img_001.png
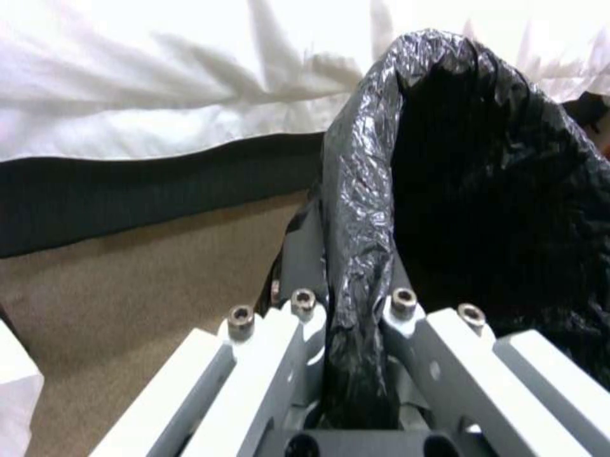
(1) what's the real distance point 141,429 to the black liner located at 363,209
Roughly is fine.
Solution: 3 inches
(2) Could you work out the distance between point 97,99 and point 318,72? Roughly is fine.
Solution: 6 inches
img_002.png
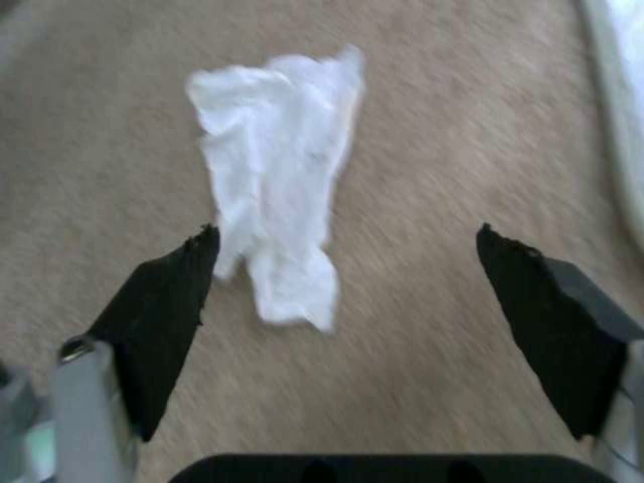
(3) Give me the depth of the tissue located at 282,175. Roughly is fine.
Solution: 7 inches
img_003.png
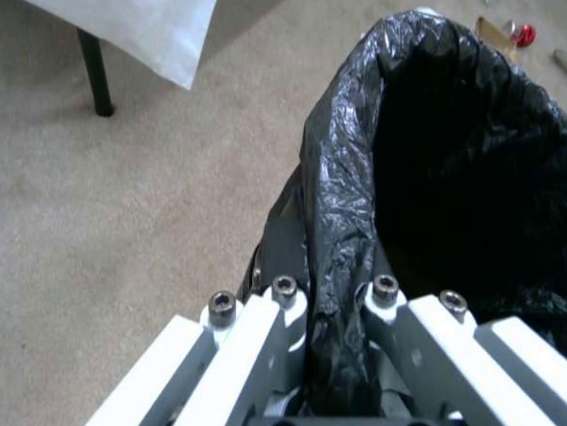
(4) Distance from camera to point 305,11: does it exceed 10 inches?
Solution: yes
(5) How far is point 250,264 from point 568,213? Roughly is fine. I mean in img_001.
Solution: 19 inches
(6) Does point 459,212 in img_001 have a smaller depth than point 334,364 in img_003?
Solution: no
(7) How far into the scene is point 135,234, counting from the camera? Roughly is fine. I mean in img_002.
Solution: 8 inches
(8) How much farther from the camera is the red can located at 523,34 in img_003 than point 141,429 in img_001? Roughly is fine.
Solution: 41 inches
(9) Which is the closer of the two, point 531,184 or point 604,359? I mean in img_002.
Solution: point 604,359
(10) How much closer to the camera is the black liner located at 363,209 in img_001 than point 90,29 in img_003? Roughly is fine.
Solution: 9 inches
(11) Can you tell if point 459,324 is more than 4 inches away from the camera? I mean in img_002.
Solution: yes
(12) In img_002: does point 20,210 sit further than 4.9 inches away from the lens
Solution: yes
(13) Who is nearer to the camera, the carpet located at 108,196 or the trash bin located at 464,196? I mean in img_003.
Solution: the trash bin
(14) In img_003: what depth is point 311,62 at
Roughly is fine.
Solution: 30 inches
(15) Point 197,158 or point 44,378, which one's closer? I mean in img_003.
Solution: point 44,378
